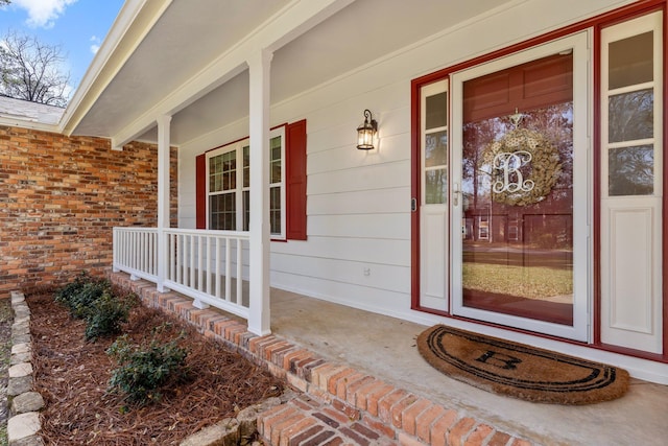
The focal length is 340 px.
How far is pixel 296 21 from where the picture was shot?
92.7 inches

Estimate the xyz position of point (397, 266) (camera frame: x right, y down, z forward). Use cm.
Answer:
(61, 42, 323)

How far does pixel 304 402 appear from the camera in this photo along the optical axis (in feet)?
6.57

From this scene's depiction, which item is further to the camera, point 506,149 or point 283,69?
point 283,69

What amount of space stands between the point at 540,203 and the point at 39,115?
286 inches

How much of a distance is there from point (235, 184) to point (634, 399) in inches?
204

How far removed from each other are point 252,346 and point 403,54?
9.45ft

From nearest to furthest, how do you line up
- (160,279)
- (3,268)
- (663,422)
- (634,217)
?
(663,422)
(634,217)
(160,279)
(3,268)

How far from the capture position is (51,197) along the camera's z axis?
18.1 feet

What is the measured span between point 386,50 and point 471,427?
9.99 ft

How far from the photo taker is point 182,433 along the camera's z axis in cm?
181

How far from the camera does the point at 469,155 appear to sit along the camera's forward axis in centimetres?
280

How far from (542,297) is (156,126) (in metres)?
5.64

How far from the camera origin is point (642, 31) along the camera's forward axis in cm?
207

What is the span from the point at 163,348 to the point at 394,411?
66.4 inches

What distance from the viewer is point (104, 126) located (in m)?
5.34

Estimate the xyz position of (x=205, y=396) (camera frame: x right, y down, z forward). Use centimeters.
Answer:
(-82, 111, 214)

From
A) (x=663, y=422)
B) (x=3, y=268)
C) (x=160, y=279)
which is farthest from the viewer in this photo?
(x=3, y=268)

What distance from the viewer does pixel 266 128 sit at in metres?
2.73

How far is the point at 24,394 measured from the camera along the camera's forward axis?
2205 millimetres

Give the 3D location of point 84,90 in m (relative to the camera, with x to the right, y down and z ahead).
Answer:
(-3.04, -1.61, 4.09)

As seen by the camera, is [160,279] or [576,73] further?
[160,279]

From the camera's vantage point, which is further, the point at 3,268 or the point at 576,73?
the point at 3,268
